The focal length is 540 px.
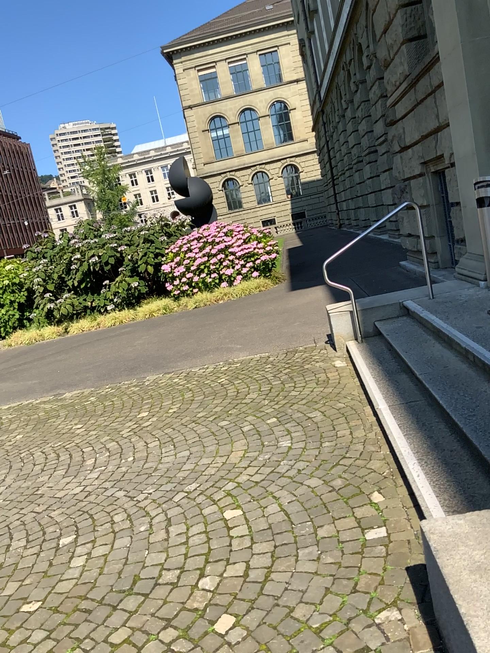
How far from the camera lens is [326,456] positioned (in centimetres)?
342

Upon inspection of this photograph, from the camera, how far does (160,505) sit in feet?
10.6

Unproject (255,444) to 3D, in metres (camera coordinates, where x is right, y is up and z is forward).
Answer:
(0.08, -0.88, 3.87)

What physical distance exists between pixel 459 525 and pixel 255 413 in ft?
9.16

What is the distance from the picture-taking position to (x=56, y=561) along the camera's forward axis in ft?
9.34

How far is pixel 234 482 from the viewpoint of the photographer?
11.0 feet

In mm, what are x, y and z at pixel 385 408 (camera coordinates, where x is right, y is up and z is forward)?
(991, -622, 3811)

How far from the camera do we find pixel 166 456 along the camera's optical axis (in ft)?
12.9

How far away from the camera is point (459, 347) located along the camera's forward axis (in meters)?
4.00

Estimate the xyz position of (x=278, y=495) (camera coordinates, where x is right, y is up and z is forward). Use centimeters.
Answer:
(19, -99, 308)

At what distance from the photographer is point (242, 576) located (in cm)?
241

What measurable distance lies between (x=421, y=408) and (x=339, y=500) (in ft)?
3.37

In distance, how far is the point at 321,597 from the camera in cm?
217

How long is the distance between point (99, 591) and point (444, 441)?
195 centimetres

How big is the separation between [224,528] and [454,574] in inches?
60.0

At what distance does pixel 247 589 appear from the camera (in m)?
2.32
